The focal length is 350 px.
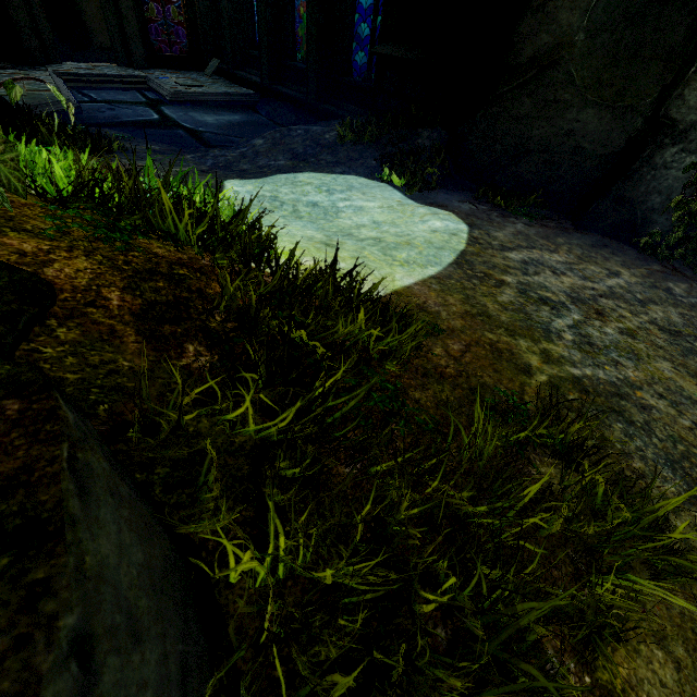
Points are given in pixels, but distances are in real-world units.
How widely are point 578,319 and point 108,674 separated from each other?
409 centimetres

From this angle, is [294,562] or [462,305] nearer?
[294,562]

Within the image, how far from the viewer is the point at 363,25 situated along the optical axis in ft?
80.1

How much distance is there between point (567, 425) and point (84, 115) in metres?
13.3

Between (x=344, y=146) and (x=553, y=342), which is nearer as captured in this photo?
(x=553, y=342)

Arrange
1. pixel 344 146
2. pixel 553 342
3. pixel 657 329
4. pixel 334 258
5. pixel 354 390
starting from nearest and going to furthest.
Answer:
pixel 354 390 → pixel 334 258 → pixel 553 342 → pixel 657 329 → pixel 344 146

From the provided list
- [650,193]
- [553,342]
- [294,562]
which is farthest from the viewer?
[650,193]

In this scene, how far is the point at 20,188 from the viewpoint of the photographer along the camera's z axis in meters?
1.68

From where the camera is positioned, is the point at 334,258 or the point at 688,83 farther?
the point at 688,83

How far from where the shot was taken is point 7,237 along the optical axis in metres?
1.47

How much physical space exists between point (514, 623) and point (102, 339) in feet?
5.70

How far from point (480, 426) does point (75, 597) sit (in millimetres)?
1490

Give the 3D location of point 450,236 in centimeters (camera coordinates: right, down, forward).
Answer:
(140, -154, 480)

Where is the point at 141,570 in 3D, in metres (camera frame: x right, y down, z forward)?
(-0.42, 0.45, 0.71)

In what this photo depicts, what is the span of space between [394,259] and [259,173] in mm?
4485

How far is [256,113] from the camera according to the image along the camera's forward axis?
472 inches

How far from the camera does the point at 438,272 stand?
3.69m

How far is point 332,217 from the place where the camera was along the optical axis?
534 centimetres

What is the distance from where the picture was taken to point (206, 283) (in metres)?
1.94

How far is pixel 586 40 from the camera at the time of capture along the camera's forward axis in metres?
4.61

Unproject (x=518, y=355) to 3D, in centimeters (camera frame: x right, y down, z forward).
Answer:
(133, 6, 272)

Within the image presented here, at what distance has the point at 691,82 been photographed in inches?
167

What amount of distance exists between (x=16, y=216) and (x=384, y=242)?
3285mm
